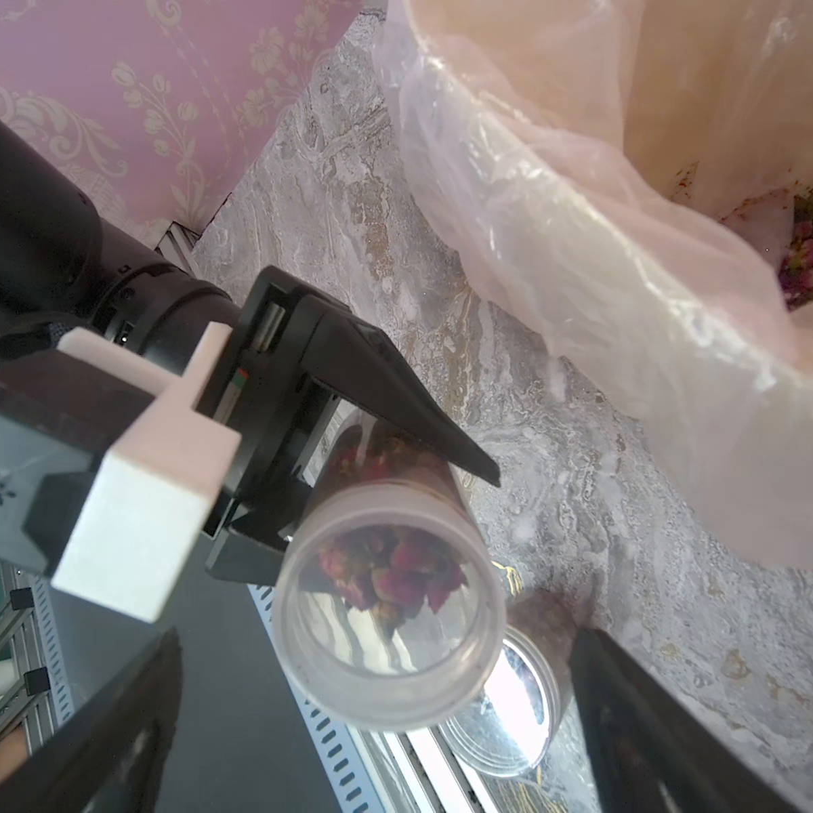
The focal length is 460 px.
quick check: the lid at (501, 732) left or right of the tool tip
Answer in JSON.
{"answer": "right"}

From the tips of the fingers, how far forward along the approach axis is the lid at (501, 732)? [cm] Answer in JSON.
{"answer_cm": 7.6}

